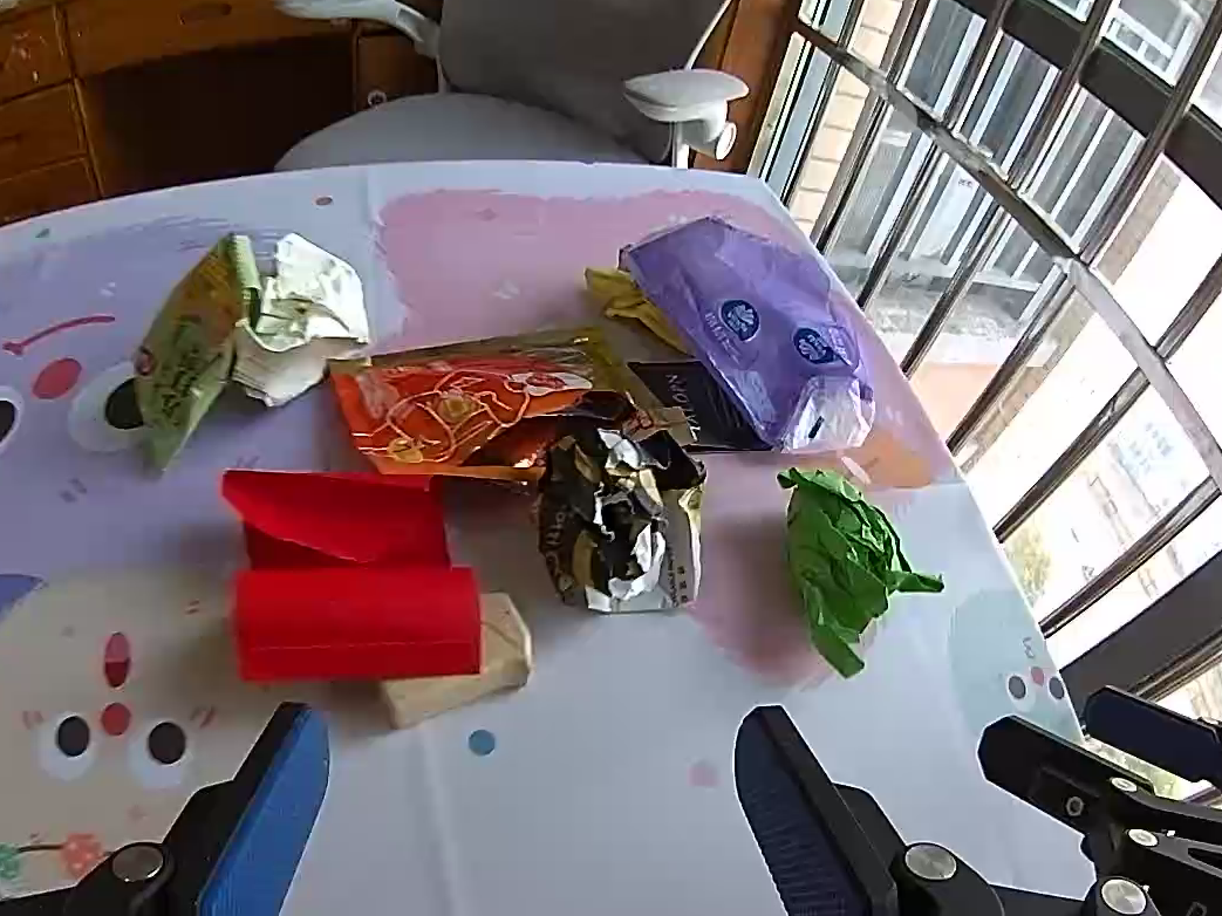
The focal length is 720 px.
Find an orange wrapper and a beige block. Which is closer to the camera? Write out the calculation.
Orange wrapper: at (450, 410), depth ≈ 32.1 cm
Beige block: at (411, 701), depth ≈ 25.4 cm
Comparison: 25.4 < 32.1
Closer: beige block
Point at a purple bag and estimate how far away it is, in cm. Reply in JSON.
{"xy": [749, 305], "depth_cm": 34.7}
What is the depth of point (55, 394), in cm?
34.3
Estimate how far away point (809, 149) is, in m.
0.90
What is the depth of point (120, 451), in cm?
32.6
